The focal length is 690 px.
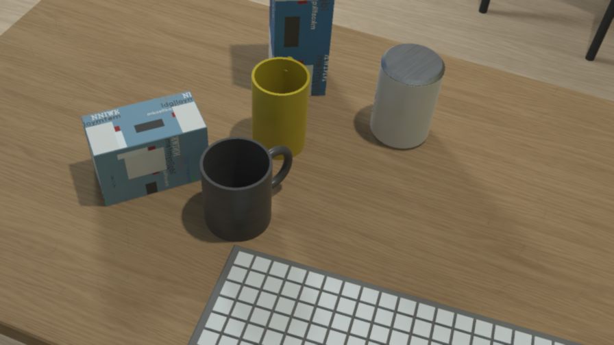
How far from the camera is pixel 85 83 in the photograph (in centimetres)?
89.6

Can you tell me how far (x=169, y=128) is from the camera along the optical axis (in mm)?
736

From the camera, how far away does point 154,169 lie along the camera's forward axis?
753 millimetres

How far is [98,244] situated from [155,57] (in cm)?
31.3

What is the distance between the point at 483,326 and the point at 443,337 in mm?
42

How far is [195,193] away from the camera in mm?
784

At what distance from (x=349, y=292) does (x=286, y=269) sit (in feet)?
0.224

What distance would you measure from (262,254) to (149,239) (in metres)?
0.125

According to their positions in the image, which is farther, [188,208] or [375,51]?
[375,51]

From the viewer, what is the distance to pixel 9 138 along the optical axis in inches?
32.47

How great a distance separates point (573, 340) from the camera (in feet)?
2.249

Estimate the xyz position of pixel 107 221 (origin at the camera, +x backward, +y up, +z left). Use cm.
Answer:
(-75.1, -5.3, 21.7)

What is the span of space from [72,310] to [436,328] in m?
0.356

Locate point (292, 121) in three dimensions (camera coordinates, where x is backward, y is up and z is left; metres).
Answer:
(-0.782, 0.058, 0.017)

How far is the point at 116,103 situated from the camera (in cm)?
87.5

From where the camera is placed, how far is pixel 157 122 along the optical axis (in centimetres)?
74.0

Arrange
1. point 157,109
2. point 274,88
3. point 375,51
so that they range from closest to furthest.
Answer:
point 157,109, point 274,88, point 375,51

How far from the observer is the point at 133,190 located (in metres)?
0.764

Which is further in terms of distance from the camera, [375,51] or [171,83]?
[375,51]

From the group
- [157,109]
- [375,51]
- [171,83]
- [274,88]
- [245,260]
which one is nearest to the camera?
[245,260]

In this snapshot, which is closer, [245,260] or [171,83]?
[245,260]

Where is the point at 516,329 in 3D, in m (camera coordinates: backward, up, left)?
(-0.674, -0.154, -0.204)

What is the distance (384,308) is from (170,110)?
31.0cm
